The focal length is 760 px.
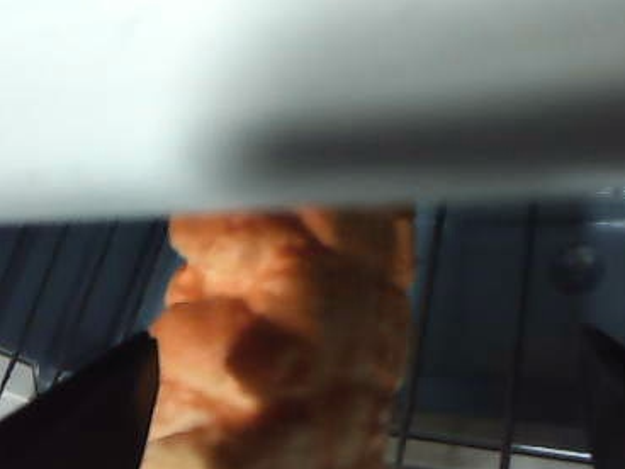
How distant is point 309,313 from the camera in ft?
0.45

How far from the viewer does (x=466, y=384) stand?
0.715 ft

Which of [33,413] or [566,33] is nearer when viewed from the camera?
[566,33]

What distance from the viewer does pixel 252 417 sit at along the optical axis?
128mm

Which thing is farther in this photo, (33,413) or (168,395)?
(168,395)

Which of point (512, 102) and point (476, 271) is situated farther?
point (476, 271)

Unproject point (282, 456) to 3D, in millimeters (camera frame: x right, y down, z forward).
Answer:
(-5, 36, 128)

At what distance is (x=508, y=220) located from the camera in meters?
0.23

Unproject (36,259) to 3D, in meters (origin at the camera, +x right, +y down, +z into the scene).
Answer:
(-0.098, 0.008, 0.282)

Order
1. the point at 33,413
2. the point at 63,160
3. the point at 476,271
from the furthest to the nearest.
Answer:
the point at 476,271
the point at 33,413
the point at 63,160

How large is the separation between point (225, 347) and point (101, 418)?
3.1 cm

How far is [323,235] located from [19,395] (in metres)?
0.17

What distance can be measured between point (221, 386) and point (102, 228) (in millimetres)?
185

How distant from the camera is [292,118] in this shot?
1.83 inches

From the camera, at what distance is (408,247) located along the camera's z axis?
0.16m

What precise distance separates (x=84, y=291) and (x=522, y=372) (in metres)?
0.16

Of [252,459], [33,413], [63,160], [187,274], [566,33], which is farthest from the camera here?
[187,274]

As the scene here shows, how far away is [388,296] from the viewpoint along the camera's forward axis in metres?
0.15

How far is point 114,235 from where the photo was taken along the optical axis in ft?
0.99

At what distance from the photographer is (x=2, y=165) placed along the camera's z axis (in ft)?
0.20

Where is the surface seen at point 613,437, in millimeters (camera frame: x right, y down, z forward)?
(42, 28, 106)
